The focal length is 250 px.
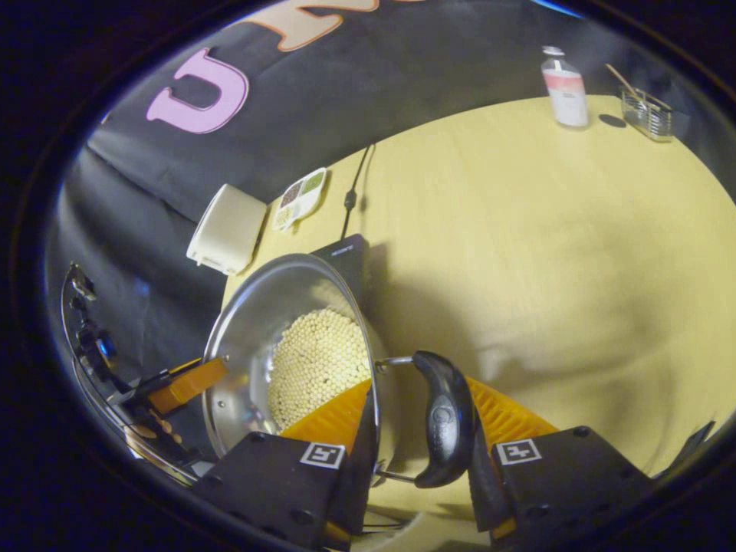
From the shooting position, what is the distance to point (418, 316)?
27.5 cm

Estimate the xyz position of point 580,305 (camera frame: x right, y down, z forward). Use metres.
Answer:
(0.203, 0.032, 0.171)

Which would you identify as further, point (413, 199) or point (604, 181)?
point (413, 199)

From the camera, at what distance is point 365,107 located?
388 mm

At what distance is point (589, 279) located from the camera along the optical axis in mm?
173

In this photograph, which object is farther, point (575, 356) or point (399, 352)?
point (399, 352)

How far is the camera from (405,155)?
0.413 m

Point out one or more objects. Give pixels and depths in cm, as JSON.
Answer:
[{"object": "pot", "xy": [260, 322], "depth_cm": 30.1}, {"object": "cooktop", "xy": [343, 257], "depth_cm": 30.5}]

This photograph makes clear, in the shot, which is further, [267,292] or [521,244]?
[267,292]

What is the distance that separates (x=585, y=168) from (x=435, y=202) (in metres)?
0.232

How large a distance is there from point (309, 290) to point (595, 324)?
29.8cm

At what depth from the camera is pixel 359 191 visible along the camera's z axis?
440 millimetres

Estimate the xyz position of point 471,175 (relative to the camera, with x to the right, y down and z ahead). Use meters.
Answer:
(0.145, -0.170, 0.310)

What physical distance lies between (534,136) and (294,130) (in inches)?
18.77

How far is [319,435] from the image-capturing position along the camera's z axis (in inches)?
3.22

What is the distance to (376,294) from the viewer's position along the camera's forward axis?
324 millimetres

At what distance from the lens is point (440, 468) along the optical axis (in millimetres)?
73

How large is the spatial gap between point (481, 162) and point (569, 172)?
0.134 meters
